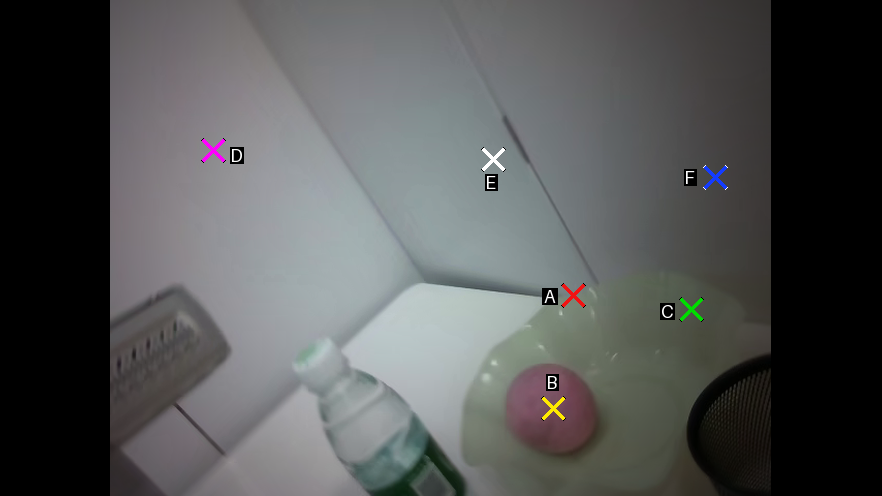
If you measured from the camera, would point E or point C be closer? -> Point C.
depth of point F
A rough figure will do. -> 409 mm.
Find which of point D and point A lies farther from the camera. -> Point D.
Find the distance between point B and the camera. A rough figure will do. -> 443 mm.
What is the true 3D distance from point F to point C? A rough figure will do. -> 106 mm.
